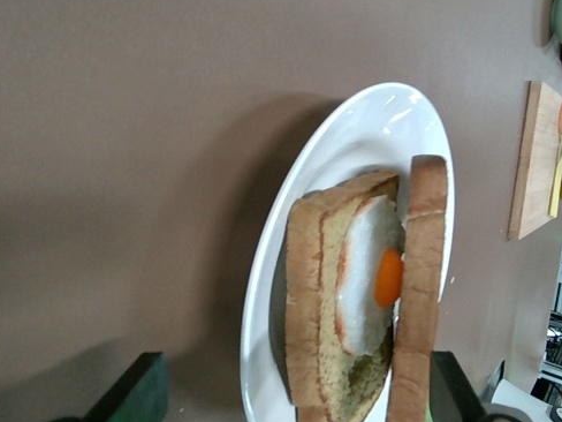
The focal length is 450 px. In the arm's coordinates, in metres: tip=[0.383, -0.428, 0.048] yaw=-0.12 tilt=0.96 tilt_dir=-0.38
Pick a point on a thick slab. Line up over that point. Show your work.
Thick slab: at (422, 303)
Going straight down, the gripper lands at: (204, 314)
Error right in the picture: about 0.069 m
Error up in the picture: about -0.006 m (measured in the arm's xy plane; from this camera angle, the point appears above the landing spot)
Picture right, in the arm's axes = (cos(yaw), sin(yaw)) = (cos(-0.12), sin(-0.12)) = (0.993, -0.120)
Picture up, in the arm's axes = (-sin(yaw), cos(yaw)) = (0.120, 0.993)
Move = error right * picture right + error up * picture up = 0.069 * (0.993, -0.120) + (-0.006) * (0.120, 0.993) = (0.068, -0.014) m
New position = tip + move = (0.383, -0.428) + (0.068, -0.014) = (0.451, -0.442) m
Length of the move = sqrt(0.068^2 + (-0.014)^2) = 0.069 m
Already lined up (within 0.02 m)? 0.069 >= 0.02, so no
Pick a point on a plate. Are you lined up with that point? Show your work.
Plate: at (370, 130)
Going straight down, the gripper lands at: (204, 314)
Error right in the picture: about 0.109 m
Error up in the picture: about 0.066 m
Picture right, in the arm's axes = (cos(yaw), sin(yaw)) = (cos(-0.12), sin(-0.12)) = (0.993, -0.120)
Picture up, in the arm's axes = (-sin(yaw), cos(yaw)) = (0.120, 0.993)
Move = error right * picture right + error up * picture up = 0.109 * (0.993, -0.120) + 0.066 * (0.120, 0.993) = (0.116, 0.052) m
New position = tip + move = (0.383, -0.428) + (0.116, 0.052) = (0.499, -0.376) m
Length of the move = sqrt(0.116^2 + 0.052^2) = 0.127 m
Lined up (within 0.02 m)? 0.127 >= 0.02, so no
